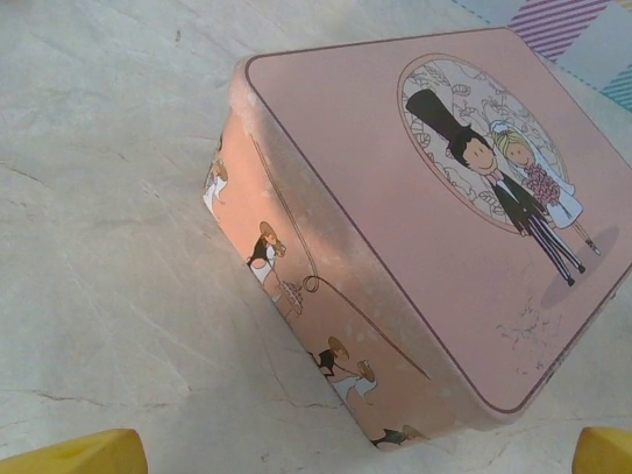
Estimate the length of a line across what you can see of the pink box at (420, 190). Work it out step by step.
True size: about 17.4 cm
Endpoints: (319, 49), (552, 373)
Size in pixels = sqrt((552 - 319)^2 + (373 - 49)^2) = 399 px
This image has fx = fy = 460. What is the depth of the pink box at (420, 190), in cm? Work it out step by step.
Distance from the camera = focal length * true size / size in pixels = 460 * 17.4 / 399 = 20.1 cm
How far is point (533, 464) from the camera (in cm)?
26.9
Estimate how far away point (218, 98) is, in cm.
28.2
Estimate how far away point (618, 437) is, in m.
0.08
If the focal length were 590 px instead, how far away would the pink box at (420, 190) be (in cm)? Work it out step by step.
Distance from the camera = focal length * true size / size in pixels = 590 * 17.4 / 399 = 25.7 cm
